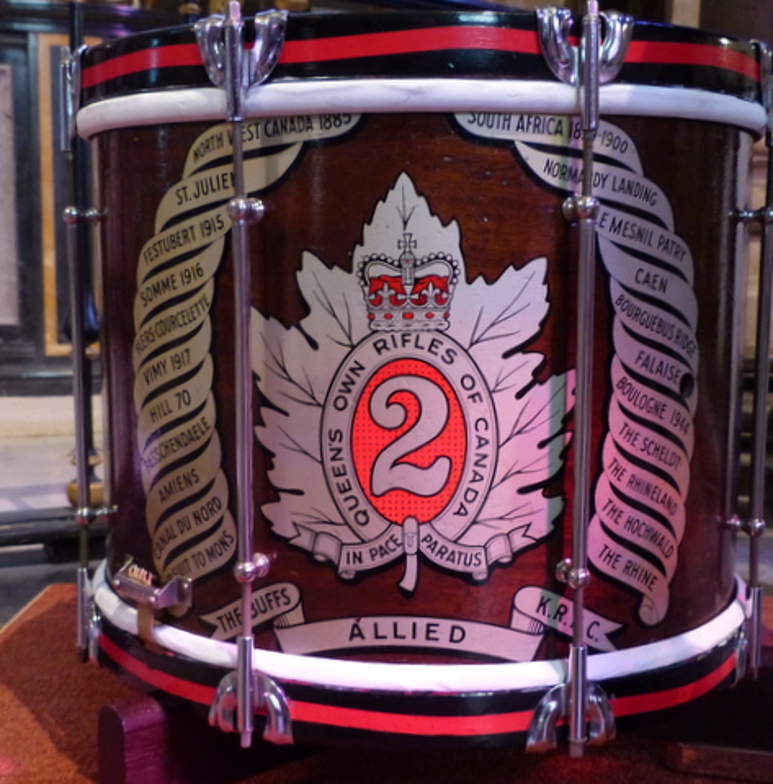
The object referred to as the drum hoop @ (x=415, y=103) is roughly 0.36 m long.
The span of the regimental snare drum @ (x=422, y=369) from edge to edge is 0.40 m.
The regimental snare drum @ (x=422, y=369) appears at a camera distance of 0.81 m.
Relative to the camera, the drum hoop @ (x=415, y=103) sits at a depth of 0.78 m.
